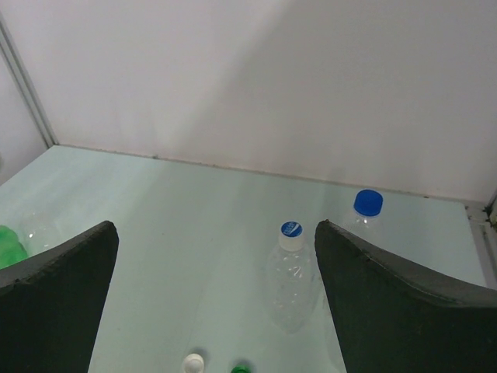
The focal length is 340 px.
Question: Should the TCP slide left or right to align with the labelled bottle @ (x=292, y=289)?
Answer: Right

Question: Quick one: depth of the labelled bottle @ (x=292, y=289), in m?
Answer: 0.427m

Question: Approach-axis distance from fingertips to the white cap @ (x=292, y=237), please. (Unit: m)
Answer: 0.115m

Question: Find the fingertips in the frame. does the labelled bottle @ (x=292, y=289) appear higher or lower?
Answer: Lower

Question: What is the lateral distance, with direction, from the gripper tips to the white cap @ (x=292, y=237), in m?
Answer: 0.087m right

